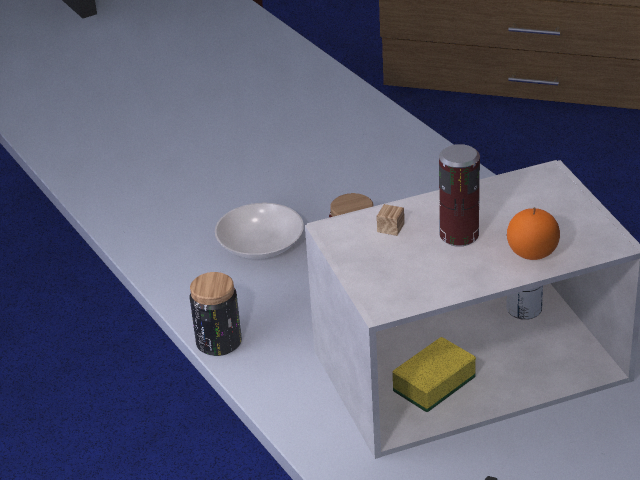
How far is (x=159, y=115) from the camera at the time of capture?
2.67m

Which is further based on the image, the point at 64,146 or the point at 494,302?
the point at 64,146

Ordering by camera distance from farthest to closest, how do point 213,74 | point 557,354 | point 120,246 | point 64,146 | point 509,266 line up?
point 213,74 → point 64,146 → point 120,246 → point 557,354 → point 509,266

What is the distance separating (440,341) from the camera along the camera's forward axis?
2024 mm

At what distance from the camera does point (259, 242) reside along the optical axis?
2.32 m

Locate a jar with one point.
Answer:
[215, 314]

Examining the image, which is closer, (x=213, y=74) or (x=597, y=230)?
(x=597, y=230)

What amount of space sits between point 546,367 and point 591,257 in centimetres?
22.7

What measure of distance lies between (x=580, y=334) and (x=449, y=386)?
23.6 cm

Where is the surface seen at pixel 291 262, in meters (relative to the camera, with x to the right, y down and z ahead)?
(-0.046, 0.036, 2.277)

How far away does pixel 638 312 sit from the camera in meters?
1.93

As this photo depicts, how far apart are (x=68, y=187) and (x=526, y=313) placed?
2.850 feet

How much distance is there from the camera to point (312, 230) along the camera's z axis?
1950mm

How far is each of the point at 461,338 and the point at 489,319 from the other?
0.06 metres

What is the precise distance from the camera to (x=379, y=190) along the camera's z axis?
2.43 meters

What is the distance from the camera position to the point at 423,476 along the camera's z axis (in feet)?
6.16

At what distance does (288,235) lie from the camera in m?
2.32

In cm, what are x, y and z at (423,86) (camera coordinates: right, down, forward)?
(28.3, -42.0, 386.9)

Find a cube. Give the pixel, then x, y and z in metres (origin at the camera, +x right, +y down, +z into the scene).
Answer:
[390, 220], at (0.096, -0.026, 1.917)
